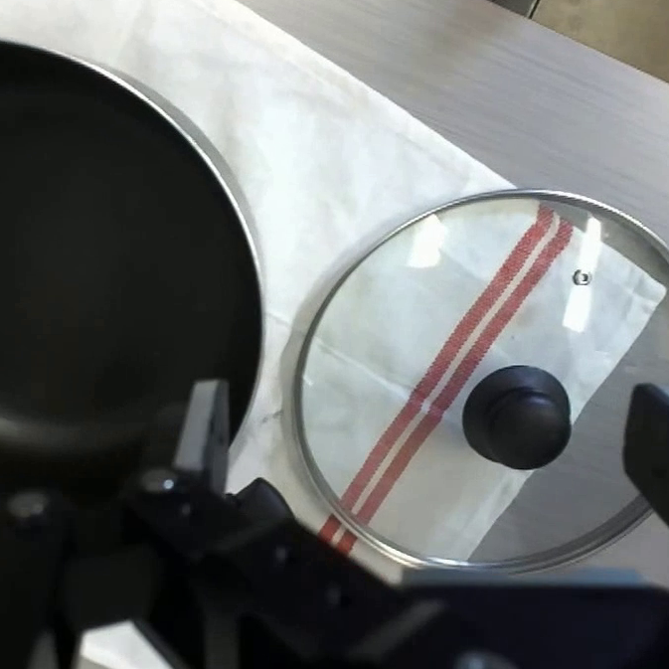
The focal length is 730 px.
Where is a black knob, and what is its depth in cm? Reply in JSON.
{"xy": [517, 413], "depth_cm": 39.3}
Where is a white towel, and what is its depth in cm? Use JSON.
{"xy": [340, 164], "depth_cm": 40.8}
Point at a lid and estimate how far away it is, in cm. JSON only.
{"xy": [517, 308], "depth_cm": 42.8}
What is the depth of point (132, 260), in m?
0.42
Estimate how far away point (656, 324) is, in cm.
43.0
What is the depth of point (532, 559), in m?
0.47
